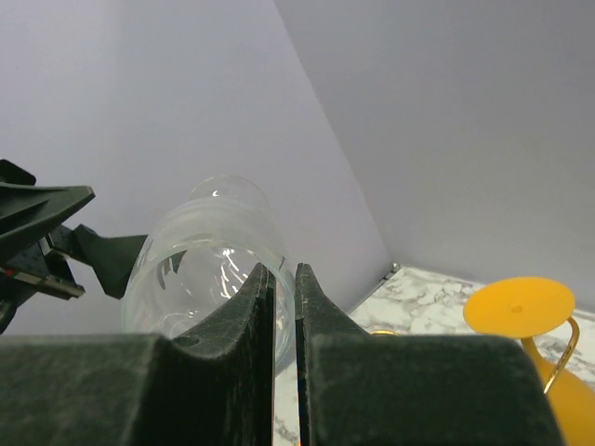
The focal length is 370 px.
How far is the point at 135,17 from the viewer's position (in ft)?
2.090

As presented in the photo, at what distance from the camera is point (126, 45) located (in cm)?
63.3

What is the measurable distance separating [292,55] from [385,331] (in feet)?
2.081

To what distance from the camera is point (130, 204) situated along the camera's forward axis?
66.0 cm

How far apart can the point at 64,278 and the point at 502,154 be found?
60.8cm

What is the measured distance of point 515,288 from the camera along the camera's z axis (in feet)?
0.952

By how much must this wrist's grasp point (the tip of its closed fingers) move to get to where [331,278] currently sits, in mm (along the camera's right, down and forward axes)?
(83, 112, 763)

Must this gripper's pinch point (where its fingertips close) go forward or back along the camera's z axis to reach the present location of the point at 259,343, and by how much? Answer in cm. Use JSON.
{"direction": "back", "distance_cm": 5.9}

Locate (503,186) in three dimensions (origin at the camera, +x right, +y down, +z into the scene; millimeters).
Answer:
(338, -66, 601)

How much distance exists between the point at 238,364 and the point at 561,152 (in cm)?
58.6

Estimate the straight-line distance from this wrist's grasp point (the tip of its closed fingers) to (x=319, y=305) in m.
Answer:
0.054

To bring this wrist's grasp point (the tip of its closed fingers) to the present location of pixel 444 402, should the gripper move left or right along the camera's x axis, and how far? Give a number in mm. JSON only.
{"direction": "right", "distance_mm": 17}

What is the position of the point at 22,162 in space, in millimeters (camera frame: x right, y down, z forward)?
(-443, -101, 574)

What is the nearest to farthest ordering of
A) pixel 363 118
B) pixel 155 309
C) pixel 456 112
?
1. pixel 155 309
2. pixel 456 112
3. pixel 363 118

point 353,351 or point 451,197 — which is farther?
point 451,197

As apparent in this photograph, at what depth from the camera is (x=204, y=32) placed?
27.54 inches

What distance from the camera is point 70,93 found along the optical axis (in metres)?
0.596

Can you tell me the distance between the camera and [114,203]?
64.7 centimetres

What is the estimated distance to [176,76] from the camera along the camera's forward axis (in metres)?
0.680

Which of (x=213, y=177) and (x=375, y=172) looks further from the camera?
(x=375, y=172)

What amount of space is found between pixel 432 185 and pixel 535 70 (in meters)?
0.292

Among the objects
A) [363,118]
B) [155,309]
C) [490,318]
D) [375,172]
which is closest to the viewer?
[155,309]

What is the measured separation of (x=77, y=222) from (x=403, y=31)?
62.9 centimetres

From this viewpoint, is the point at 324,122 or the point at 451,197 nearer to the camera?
the point at 451,197

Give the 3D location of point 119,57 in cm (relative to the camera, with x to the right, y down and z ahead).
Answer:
(-31.6, -29.4, 62.9)

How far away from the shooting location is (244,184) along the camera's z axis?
72.6 cm

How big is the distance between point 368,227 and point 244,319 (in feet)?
2.924
